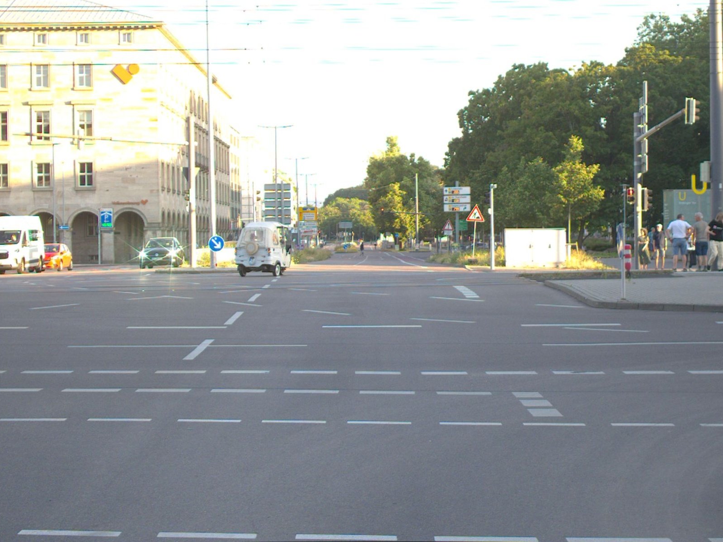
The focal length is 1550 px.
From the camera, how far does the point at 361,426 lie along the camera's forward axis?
479 inches

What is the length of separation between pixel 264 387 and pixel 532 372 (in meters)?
3.12

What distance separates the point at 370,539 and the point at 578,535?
1.10 meters

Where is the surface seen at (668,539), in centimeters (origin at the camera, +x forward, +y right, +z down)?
(798, 158, 137)

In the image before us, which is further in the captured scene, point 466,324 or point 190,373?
point 466,324

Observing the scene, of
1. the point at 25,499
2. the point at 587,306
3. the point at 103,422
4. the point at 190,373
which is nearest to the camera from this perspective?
the point at 25,499

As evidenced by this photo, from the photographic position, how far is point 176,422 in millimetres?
12273

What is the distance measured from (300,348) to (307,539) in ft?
36.9

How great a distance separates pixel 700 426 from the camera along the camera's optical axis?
1238cm

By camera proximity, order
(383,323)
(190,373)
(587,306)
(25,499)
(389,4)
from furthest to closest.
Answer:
(389,4) > (587,306) > (383,323) > (190,373) > (25,499)

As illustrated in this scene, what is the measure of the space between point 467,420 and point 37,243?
60.2m

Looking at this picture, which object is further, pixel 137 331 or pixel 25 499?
pixel 137 331

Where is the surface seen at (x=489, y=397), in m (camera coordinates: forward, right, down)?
(14.40, 1.19, 1.17)

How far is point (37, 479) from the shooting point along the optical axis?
968cm

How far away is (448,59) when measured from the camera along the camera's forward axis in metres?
39.1

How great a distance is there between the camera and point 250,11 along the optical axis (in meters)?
35.9

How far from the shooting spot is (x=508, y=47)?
36.3m

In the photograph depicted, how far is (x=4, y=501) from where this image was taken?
8.87m

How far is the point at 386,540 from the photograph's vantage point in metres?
7.90

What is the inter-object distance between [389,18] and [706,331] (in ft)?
63.6

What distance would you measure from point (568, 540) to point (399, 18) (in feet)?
105

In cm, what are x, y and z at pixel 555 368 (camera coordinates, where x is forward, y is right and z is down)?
(1689, 212, 105)

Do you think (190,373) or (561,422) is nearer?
(561,422)
